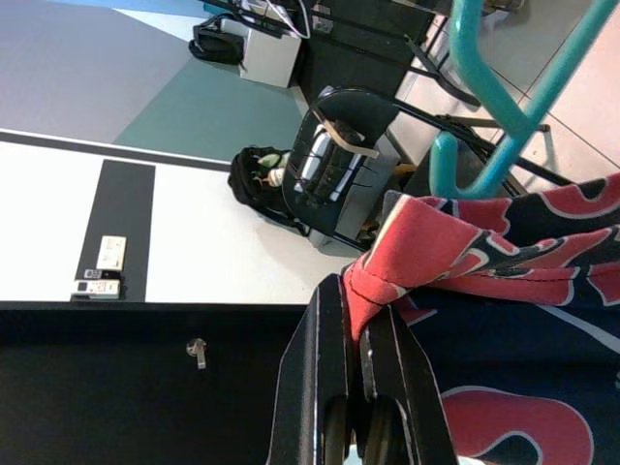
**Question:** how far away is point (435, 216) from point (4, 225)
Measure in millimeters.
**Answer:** 1521 millimeters

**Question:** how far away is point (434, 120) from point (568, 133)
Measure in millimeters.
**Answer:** 373 millimeters

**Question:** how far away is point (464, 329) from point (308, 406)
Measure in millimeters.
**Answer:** 50 millimeters

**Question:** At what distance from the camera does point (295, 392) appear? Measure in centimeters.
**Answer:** 6.9 centimeters

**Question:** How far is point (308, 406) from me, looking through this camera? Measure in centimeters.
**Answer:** 6.5 centimeters

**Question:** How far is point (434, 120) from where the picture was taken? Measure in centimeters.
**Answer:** 84.3 centimeters

